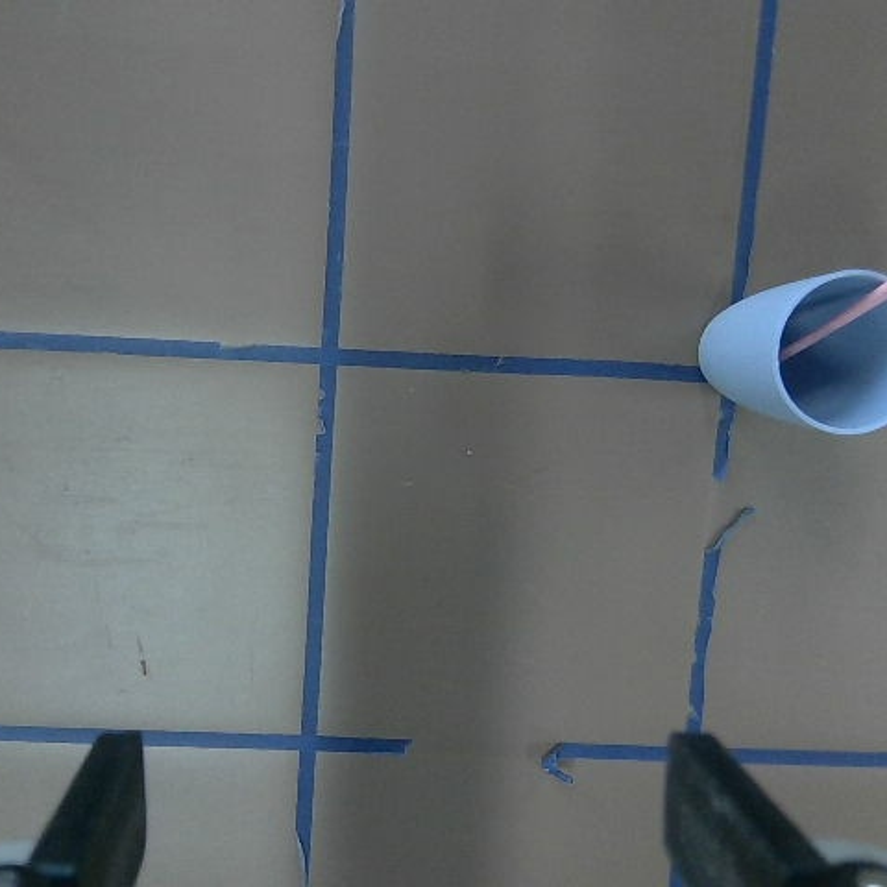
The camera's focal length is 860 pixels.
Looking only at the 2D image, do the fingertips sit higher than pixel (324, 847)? Yes.
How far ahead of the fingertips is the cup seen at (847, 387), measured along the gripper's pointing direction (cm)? 30.9 cm forward.
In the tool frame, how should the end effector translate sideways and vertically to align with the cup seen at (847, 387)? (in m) It's 0.262 m to the right and 0.055 m up.
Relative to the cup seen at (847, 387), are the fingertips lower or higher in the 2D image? The fingertips are lower in the 2D image.
